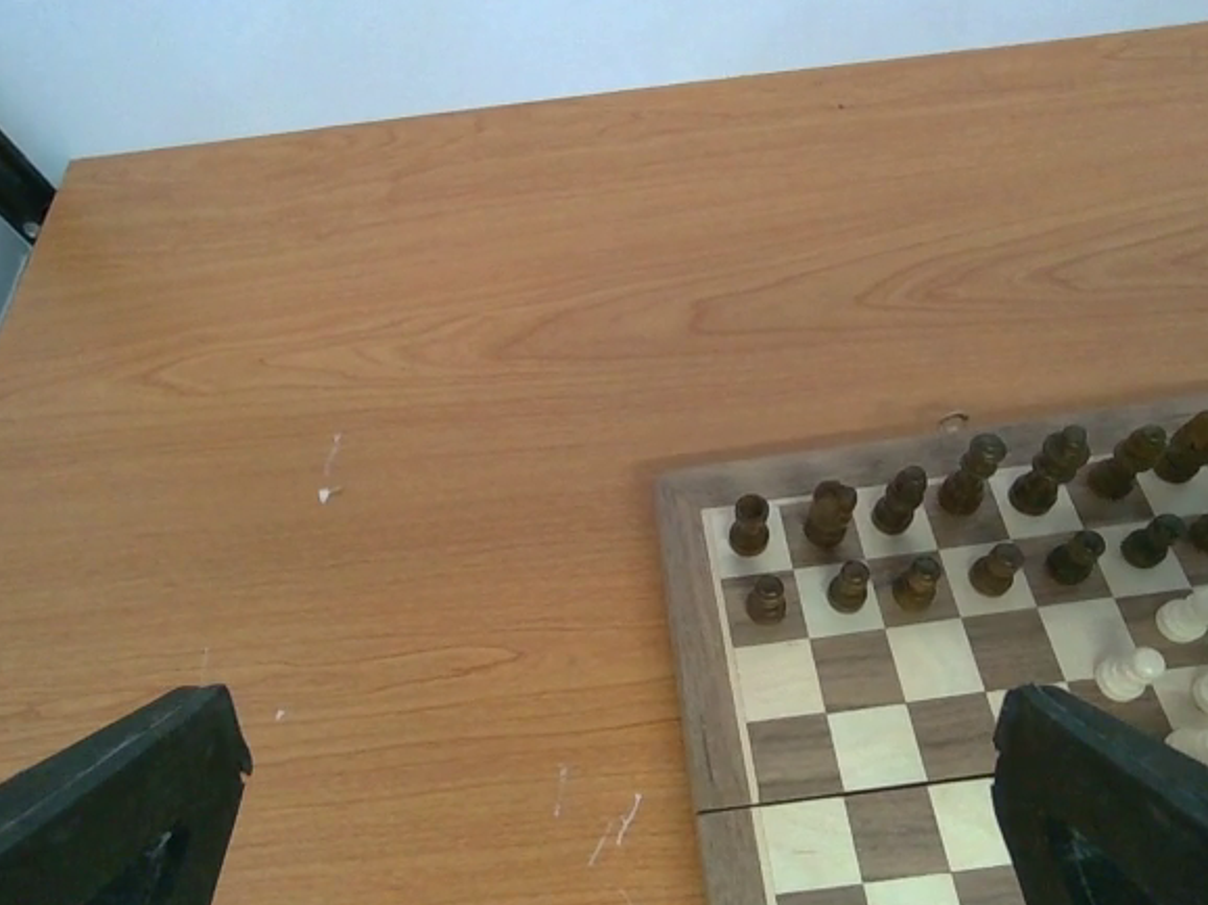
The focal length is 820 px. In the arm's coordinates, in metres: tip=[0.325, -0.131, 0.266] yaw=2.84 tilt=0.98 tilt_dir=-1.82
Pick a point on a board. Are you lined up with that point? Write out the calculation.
Board: at (834, 722)
Spot straight below the gripper: (669, 877)
Offset right in the picture ≈ 0.065 m
Offset up in the picture ≈ 0.051 m
Picture right, in the arm's axes = (cos(yaw), sin(yaw)) = (cos(2.84), sin(2.84)) = (-0.955, 0.297)
Picture up, in the arm's axes = (-sin(yaw), cos(yaw)) = (-0.297, -0.955)
Move = offset right × picture right + offset up × picture up = 0.065 × (-0.955, 0.297) + 0.051 × (-0.297, -0.955) = (-0.077, -0.029) m
New position = tip + move = (0.325, -0.131) + (-0.077, -0.029) = (0.248, -0.160) m
Distance to move = √((-0.077)² + (-0.029)²) = 0.082 m
Lined up (within 0.02 m)? 0.082 ≥ 0.02, so no
